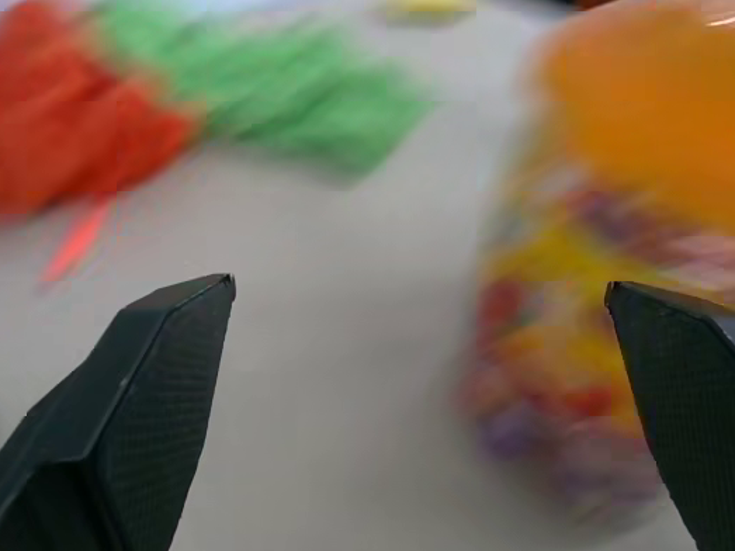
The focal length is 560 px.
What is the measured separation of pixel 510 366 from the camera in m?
0.231

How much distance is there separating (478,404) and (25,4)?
45.9 cm

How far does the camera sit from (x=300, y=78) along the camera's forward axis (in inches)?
19.18

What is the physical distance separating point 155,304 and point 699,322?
77mm

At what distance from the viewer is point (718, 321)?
0.074m

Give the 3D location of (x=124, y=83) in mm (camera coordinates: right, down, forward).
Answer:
(-163, -129, 370)

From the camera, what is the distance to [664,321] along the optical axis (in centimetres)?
8.5

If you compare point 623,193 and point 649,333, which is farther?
point 623,193

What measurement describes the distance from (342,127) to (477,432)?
27.2cm

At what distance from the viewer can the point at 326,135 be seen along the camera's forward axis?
44.5 cm

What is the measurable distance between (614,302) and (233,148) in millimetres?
384

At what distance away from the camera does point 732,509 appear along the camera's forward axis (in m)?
0.067

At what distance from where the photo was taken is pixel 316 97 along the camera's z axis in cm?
45.8

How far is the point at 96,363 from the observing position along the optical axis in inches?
2.70

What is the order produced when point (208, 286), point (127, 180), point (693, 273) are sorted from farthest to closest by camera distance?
point (127, 180), point (693, 273), point (208, 286)

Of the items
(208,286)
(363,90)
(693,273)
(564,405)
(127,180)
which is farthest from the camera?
(363,90)

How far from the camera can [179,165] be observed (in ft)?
1.366

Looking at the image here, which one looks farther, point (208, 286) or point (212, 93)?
point (212, 93)

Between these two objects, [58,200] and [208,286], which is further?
[58,200]

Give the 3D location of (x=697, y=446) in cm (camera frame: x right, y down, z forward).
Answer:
(4.5, 2.3, 7.4)

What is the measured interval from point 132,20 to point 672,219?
1.685 feet

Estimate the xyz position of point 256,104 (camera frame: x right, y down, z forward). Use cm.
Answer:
(-9.2, -14.1, 45.6)
